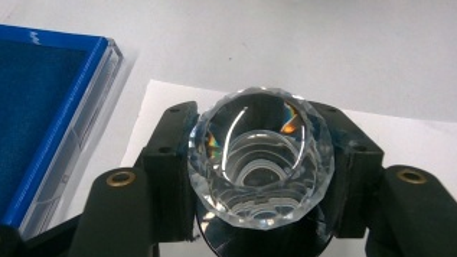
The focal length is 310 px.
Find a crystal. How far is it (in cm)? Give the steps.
Position in the image: (260, 156)
Opposite edges: (260, 88), (260, 230)
Apparent size = 230 - 88 = 142 px
Real size ≈ 4.4 cm
Distance from the camera = focal length * real size / apparent size = 310 * 4.4 / 142 = 9.6 cm
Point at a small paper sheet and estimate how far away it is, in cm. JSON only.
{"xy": [427, 143], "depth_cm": 13.0}
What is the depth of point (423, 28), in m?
0.153
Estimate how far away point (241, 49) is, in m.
0.160
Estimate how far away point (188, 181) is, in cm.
8.7
